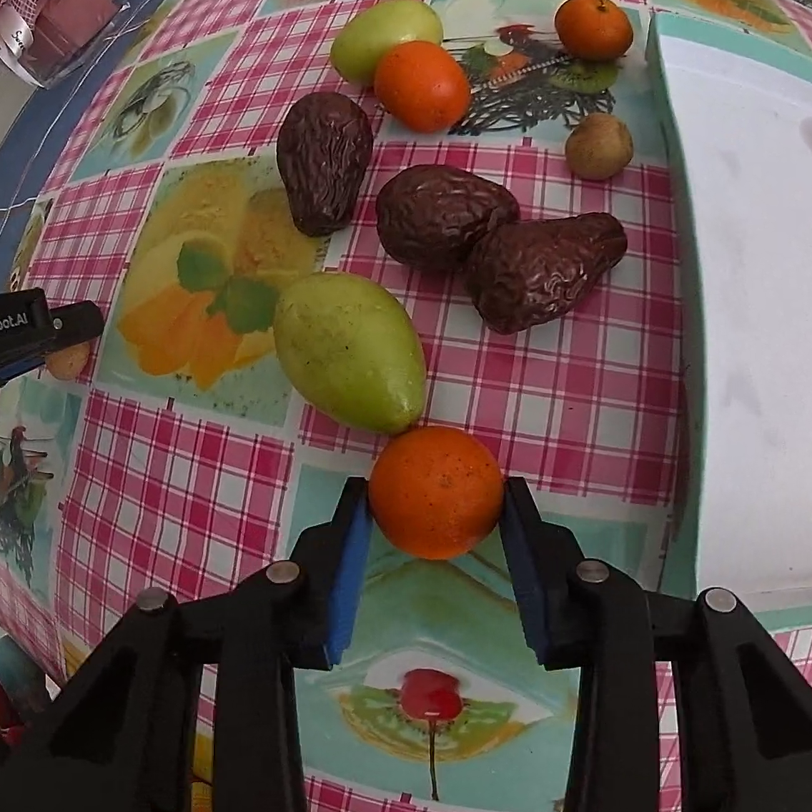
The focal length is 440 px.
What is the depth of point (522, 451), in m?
0.132
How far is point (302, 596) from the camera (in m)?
0.073
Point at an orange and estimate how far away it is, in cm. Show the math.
Pixel: (434, 481)
Opposite edges: (369, 492), (502, 492)
Apparent size = 502 − 369 = 133 px
Physical size ≈ 3.5 cm
Distance from the camera = focal length × physical size / apparent size = 440 × 3.5 / 133 = 11.6 cm
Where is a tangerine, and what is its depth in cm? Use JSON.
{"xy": [594, 29], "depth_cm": 13.5}
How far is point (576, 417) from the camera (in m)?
0.131
